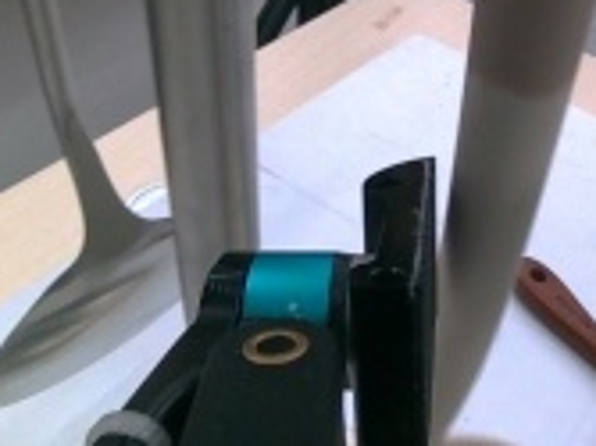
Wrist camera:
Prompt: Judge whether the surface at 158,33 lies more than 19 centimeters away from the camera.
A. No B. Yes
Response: A.

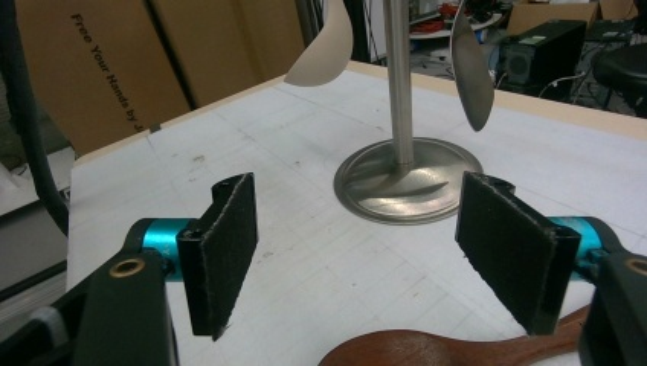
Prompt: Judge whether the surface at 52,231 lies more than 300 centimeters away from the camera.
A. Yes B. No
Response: B.

